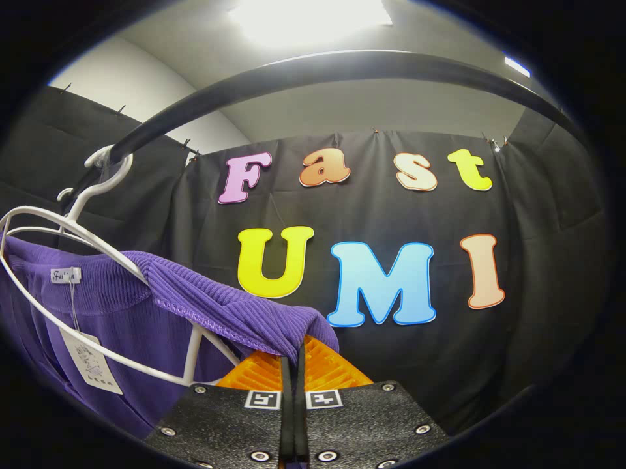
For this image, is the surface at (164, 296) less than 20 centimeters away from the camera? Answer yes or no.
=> yes
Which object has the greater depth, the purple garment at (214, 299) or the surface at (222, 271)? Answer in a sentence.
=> Between the purple garment at (214, 299) and the surface at (222, 271), the greater distance from the camera belongs to the surface at (222, 271).
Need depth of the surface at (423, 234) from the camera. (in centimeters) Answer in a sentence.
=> Along the camera's viewing axis, the surface at (423, 234) is 66.6 centimeters out.
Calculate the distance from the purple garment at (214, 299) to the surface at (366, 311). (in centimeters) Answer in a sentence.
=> The real-world distance between the purple garment at (214, 299) and the surface at (366, 311) is approximately 58.8 centimeters.
